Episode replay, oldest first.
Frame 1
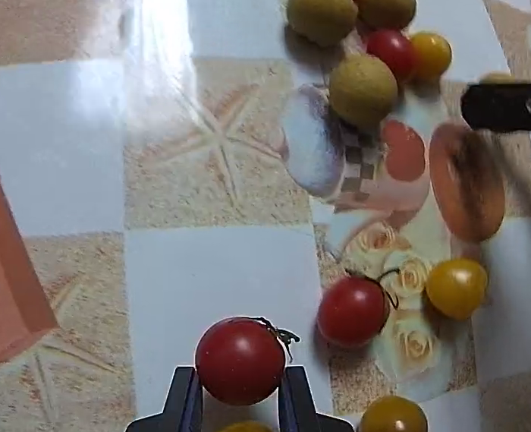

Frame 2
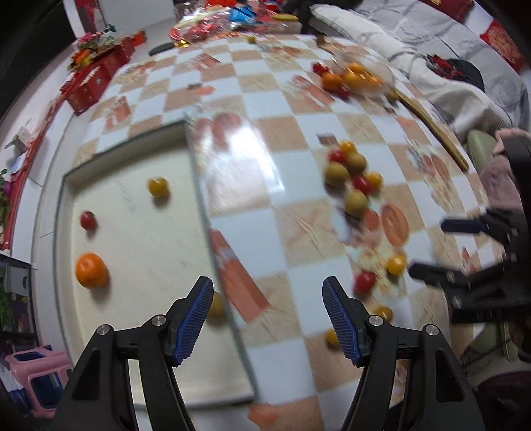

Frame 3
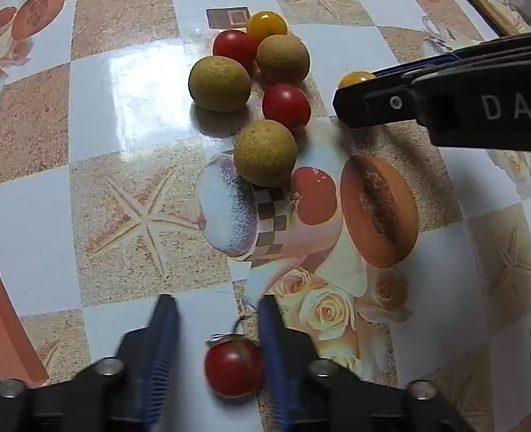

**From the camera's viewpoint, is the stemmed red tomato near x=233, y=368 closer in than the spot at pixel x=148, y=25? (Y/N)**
Y

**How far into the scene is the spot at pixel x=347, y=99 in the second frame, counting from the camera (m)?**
Approximately 0.276 m.

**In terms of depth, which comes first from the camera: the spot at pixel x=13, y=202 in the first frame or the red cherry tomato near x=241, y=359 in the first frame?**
The red cherry tomato near x=241, y=359 in the first frame is closer to the camera.

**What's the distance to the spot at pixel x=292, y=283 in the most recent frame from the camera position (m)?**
Its depth is about 0.133 m.

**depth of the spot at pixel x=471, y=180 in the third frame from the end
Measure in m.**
0.186 m from the camera.

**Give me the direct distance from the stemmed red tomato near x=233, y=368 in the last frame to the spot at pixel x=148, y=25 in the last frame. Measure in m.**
That's roughly 0.180 m.

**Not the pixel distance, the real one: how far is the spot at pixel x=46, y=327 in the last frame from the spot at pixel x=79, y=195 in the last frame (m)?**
approx 0.060 m

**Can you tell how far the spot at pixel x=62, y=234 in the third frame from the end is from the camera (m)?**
It's roughly 0.137 m from the lens.

